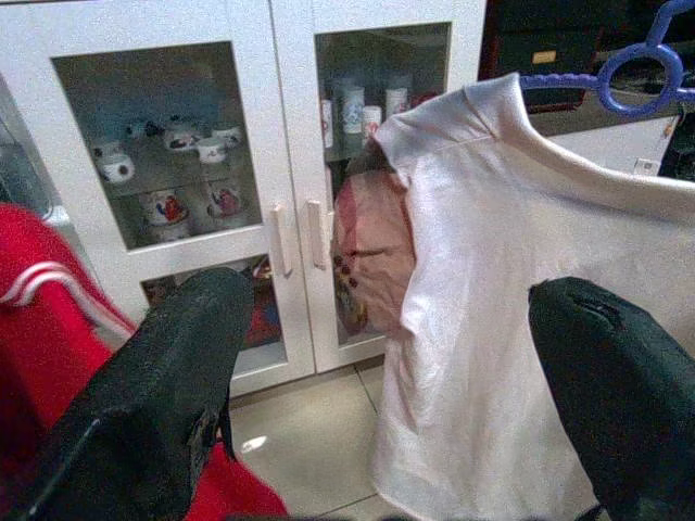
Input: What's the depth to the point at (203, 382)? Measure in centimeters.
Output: 7.5 centimeters.
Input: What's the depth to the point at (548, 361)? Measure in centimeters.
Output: 9.4 centimeters.
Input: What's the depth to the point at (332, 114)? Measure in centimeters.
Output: 80.5 centimeters.
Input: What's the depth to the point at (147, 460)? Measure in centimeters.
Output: 6.3 centimeters.
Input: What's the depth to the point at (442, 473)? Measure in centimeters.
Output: 51.2 centimeters.
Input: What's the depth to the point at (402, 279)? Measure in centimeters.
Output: 40.0 centimeters.
